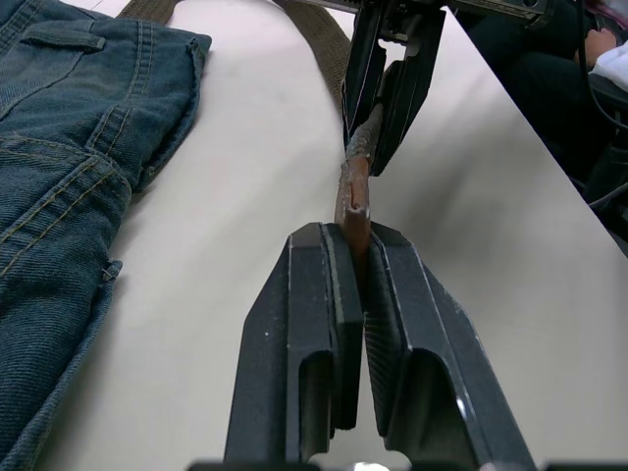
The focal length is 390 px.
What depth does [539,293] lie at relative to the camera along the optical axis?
189mm

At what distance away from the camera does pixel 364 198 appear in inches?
3.09

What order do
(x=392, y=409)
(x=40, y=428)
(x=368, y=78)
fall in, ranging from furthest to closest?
(x=368, y=78) > (x=40, y=428) > (x=392, y=409)

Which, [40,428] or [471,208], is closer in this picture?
[40,428]

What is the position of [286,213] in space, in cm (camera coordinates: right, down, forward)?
(-1.3, -1.2, 20.6)

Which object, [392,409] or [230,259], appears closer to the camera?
[392,409]

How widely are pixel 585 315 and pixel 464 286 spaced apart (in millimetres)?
61

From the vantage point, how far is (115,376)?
0.141 m

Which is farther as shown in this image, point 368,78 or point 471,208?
point 471,208

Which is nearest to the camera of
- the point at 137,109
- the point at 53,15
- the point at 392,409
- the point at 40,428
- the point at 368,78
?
the point at 392,409

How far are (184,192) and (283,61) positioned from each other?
0.549 ft

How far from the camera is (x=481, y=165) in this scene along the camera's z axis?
25.4 centimetres

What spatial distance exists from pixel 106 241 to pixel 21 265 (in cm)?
3.6

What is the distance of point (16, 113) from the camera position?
0.203m

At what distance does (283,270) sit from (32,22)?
0.344 m

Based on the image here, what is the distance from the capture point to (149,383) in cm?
14.1

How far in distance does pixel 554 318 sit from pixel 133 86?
0.907ft

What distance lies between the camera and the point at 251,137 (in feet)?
0.808

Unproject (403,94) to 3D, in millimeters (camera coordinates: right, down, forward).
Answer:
(37, -56, 152)

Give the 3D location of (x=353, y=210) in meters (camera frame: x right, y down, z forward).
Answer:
(0.008, -0.005, 0.076)

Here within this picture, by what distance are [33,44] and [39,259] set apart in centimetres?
21.5

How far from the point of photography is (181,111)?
242 millimetres

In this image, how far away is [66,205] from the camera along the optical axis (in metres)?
0.159
